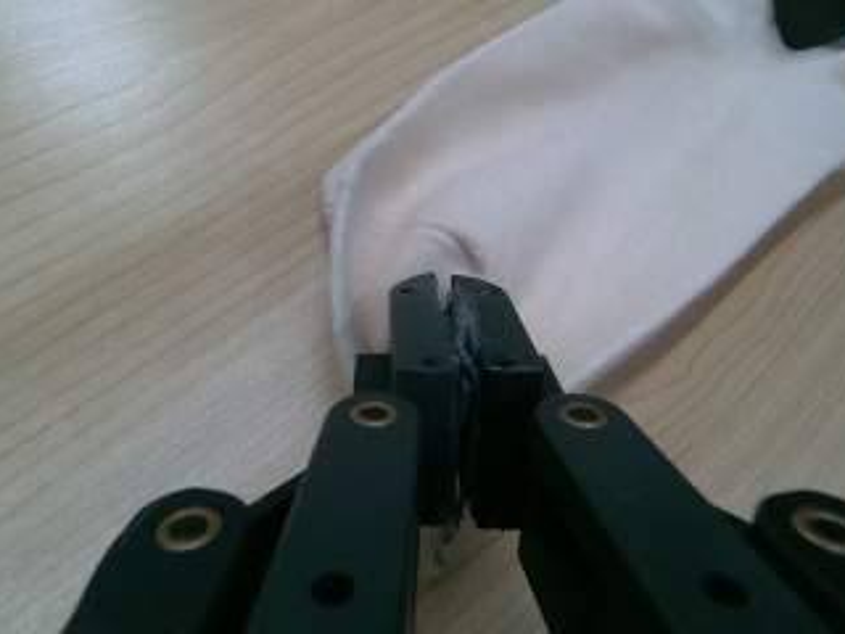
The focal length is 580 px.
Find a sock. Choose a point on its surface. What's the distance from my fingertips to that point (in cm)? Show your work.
Where the fingertips would meet: at (434, 355), depth ≈ 11.4 cm
Sock: at (619, 170), depth ≈ 13.7 cm
Forward = object depth − fingertip depth = 13.7 − 11.4 = 2.3 cm
Right of the fingertips ≈ 4.6 cm
Down from the fingertips ≈ -4.3 cm
Distance = √(forward² + right² + down²) = √(2.3² + 4.6² + (-4.3)²) = 6.7 cm
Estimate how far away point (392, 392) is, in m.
0.08
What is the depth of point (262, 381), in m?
0.11
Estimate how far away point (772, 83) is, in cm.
16.6
